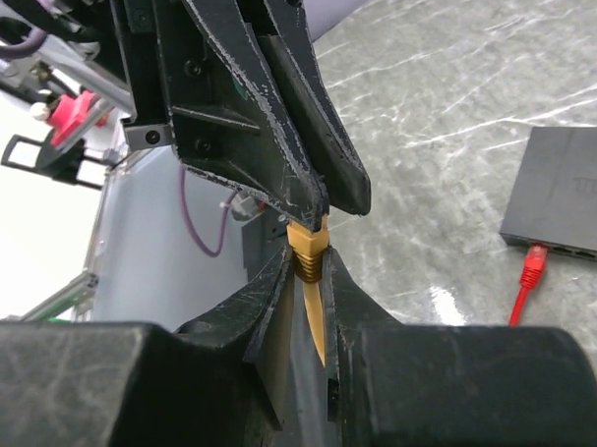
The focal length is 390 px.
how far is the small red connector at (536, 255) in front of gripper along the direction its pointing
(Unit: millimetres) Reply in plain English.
Still 77 mm.
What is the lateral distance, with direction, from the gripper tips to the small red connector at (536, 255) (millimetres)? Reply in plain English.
Maybe 164 mm to the right.
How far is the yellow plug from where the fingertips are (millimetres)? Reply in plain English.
Estimated at 14 mm.
